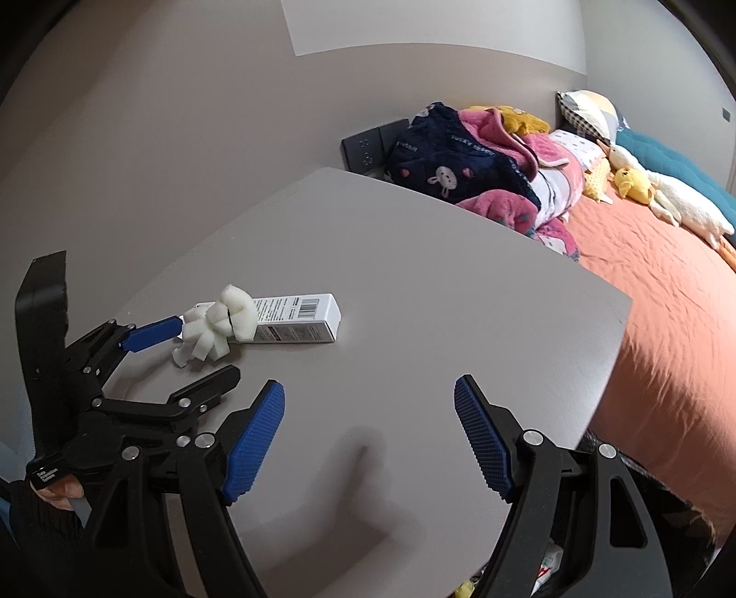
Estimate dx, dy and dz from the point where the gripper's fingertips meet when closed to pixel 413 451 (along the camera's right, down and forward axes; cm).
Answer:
(2.5, 4.7, 2.2)

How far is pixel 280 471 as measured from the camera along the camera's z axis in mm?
154

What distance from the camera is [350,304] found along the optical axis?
0.234 metres

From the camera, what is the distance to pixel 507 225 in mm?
323

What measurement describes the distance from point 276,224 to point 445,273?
234 millimetres

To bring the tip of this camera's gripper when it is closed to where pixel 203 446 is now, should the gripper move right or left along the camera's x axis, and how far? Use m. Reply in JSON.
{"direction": "left", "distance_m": 0.051}

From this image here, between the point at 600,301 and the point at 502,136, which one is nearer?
the point at 600,301

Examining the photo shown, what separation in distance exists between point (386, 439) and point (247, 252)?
272 millimetres

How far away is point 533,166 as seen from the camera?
1.234ft

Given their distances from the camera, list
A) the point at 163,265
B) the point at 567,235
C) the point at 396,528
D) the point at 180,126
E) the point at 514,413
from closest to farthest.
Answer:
1. the point at 396,528
2. the point at 514,413
3. the point at 180,126
4. the point at 163,265
5. the point at 567,235

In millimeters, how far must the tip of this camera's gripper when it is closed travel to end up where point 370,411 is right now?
52

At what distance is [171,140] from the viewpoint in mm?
258

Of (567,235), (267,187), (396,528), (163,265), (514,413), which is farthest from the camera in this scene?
(567,235)

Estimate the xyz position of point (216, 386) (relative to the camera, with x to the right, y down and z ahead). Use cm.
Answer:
(-9.4, 4.7, 15.2)

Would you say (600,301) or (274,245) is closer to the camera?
(600,301)

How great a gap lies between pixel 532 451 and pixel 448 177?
443 mm

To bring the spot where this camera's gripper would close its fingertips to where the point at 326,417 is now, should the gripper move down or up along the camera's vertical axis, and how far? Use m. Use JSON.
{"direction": "down", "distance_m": 0.034}

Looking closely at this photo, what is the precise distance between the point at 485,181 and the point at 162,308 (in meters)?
0.499

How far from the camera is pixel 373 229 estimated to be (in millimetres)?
296

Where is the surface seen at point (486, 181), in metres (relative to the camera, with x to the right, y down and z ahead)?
(0.185, -0.203, 0.386)

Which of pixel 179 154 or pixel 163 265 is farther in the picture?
pixel 163 265

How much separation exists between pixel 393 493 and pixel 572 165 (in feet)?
2.732

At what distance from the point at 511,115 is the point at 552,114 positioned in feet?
3.302

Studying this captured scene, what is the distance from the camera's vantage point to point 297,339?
21.3 cm

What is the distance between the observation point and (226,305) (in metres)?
0.185

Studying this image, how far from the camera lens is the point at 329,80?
1.157 ft

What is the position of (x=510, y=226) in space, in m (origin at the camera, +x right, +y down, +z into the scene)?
(0.185, -0.110, 0.327)
